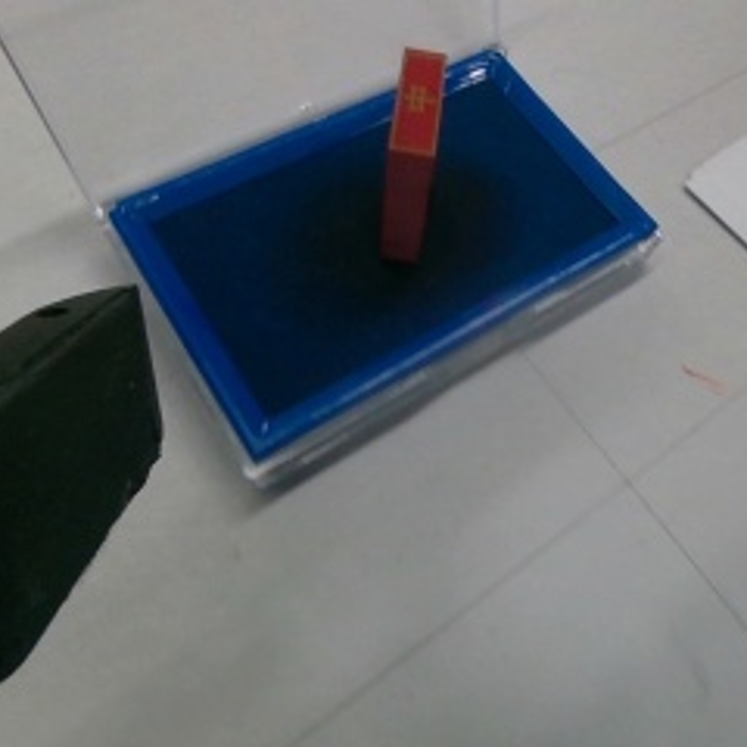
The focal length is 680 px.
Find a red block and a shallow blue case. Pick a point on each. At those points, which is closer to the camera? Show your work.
Red block: pixel (415, 116), depth: about 15.0 cm
Shallow blue case: pixel (312, 325), depth: about 17.3 cm
Comparison: 15.0 < 17.3
Closer to the camera: red block
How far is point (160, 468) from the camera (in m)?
0.168
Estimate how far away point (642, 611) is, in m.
0.167
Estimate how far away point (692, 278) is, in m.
0.211
